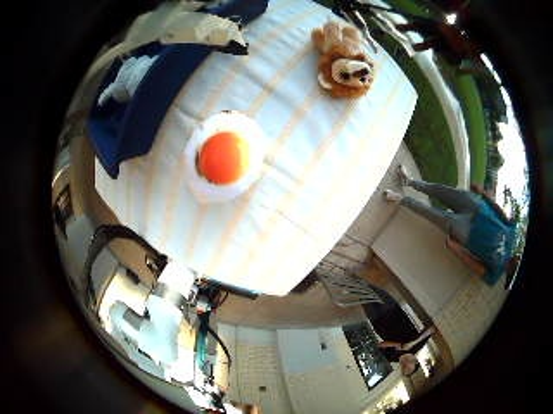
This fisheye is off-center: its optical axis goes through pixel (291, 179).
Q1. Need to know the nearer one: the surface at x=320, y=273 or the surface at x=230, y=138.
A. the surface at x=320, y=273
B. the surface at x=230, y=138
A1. B

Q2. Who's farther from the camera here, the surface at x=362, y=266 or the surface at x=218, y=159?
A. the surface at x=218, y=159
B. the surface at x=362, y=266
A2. B

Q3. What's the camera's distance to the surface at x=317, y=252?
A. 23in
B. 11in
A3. B

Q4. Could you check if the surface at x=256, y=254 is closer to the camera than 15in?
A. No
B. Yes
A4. B

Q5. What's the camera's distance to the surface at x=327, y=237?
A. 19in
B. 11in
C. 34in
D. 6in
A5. B

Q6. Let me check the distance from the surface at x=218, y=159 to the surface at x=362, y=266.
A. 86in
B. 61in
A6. A

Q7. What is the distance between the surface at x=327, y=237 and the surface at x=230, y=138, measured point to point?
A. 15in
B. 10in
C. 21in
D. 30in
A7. B

